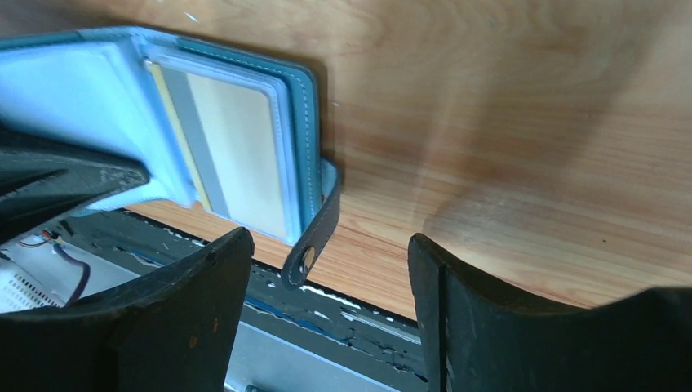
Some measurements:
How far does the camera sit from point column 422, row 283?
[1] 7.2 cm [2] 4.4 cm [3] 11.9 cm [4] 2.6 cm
[3] 11.9 cm
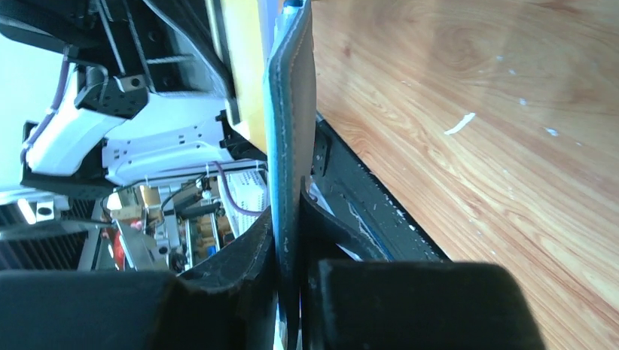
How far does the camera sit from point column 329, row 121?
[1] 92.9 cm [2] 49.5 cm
[2] 49.5 cm
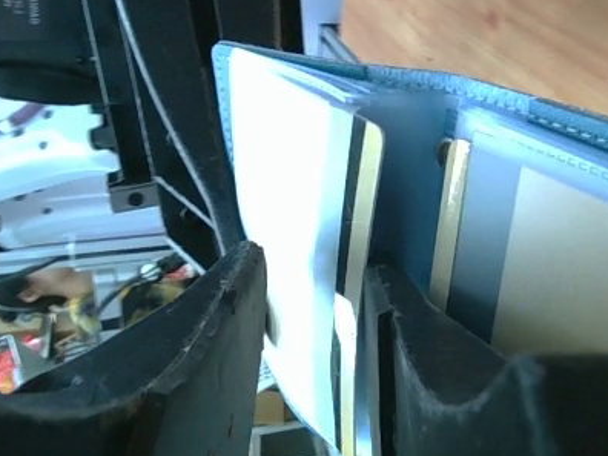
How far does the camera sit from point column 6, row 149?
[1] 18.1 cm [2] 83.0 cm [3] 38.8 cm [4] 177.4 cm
[3] 38.8 cm
